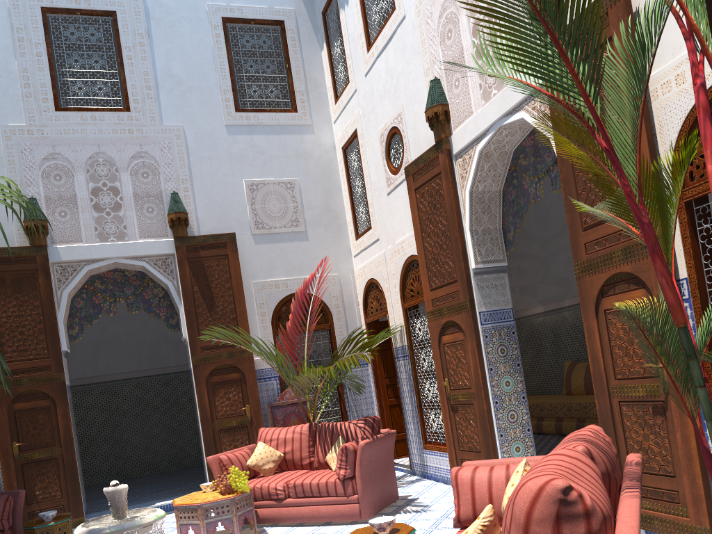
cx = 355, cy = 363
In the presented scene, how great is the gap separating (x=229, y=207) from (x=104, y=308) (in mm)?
1538

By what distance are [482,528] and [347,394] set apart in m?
4.64

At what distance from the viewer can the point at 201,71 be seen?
5.99 meters

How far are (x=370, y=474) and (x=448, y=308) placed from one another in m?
1.31

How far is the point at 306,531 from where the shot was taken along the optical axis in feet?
13.7

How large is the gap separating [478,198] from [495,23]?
8.04ft

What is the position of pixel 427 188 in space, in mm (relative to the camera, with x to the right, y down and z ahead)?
(527, -1278, 4463)

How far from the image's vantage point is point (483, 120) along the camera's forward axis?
3.82 m

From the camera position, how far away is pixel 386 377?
6.24 meters

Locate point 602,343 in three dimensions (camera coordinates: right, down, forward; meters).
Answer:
(1.23, -0.10, 3.05)

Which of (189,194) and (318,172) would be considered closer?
(189,194)

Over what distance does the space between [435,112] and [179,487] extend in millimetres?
4587

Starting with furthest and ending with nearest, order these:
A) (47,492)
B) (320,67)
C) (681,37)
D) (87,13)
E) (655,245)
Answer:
1. (320,67)
2. (87,13)
3. (47,492)
4. (681,37)
5. (655,245)

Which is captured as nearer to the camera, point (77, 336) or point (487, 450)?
point (487, 450)

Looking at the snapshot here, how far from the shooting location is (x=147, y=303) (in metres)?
5.93

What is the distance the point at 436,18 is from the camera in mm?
4201

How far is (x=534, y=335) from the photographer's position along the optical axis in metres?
7.41

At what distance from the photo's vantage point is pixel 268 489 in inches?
174

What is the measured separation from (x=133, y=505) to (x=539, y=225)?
5300 mm

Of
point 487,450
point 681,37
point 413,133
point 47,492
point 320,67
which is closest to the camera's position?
point 681,37

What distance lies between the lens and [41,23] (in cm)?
553

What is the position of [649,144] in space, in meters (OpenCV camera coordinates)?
(1.26, -0.94, 2.62)

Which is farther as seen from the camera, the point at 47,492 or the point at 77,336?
the point at 77,336
